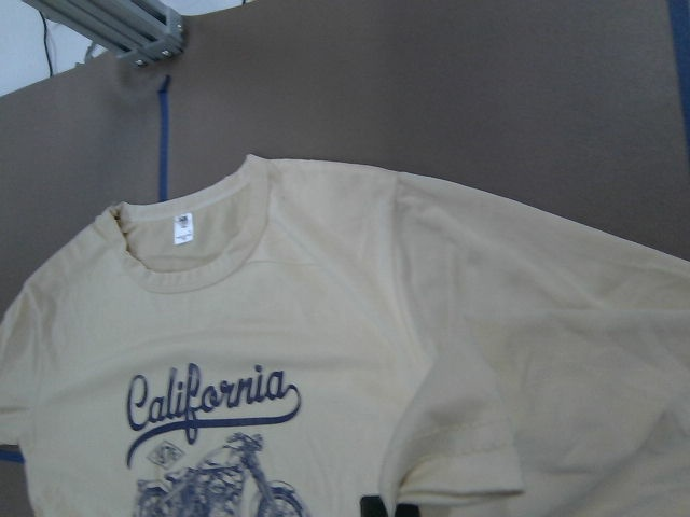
camera to the spot at pixel (246, 69) longer than camera to the spot at pixel (415, 158)? Write 1 for yes and 0 for no. -> 1
Let me know the depth of the spot at pixel (343, 438). No need to be exact. -> 339 mm
Does the spot at pixel (249, 281) lie farther from the camera than the spot at pixel (670, 472)? Write 1 for yes and 0 for no. -> 1
